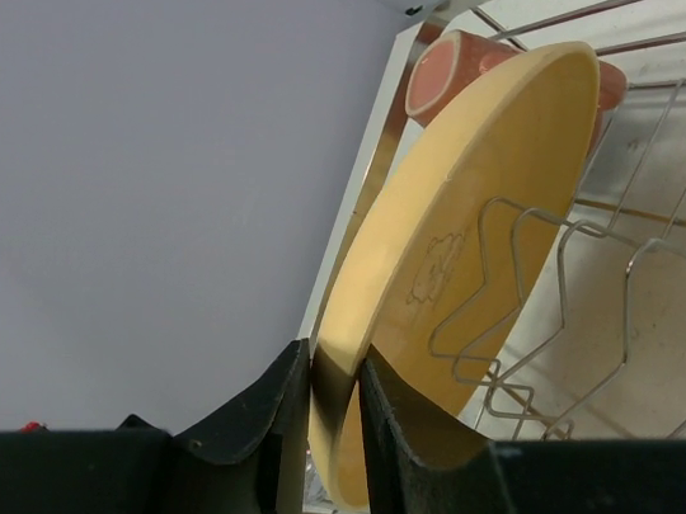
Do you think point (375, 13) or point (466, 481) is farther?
point (375, 13)

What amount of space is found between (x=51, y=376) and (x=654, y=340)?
0.74 m

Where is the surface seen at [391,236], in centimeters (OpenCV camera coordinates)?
(1.1, -0.5, 11.8)

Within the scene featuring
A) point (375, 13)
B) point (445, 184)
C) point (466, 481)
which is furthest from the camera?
point (375, 13)

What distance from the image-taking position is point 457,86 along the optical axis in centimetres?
24.0

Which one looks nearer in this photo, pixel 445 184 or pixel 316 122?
pixel 445 184

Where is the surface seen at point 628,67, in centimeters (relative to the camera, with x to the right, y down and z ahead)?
(16.5, -10.9, 29.2)

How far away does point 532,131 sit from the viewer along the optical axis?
0.18 meters

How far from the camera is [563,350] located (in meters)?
0.28

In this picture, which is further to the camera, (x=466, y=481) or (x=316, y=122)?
(x=316, y=122)

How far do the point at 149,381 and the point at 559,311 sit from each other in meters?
0.63

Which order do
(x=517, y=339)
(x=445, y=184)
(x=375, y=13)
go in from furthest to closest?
(x=375, y=13), (x=517, y=339), (x=445, y=184)

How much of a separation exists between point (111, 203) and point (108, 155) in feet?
0.21

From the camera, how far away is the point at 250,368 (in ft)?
2.54

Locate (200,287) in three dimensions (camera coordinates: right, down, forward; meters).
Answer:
(-0.209, 0.045, 0.728)

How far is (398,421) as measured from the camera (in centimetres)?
8.3

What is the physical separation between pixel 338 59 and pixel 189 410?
0.57m

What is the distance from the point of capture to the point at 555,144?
19.4cm

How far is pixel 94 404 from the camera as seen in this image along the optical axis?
2.360 ft

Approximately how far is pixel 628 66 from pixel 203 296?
0.60 meters

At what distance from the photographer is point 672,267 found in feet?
0.76

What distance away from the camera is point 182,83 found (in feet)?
2.20

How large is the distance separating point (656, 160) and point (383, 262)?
0.21m
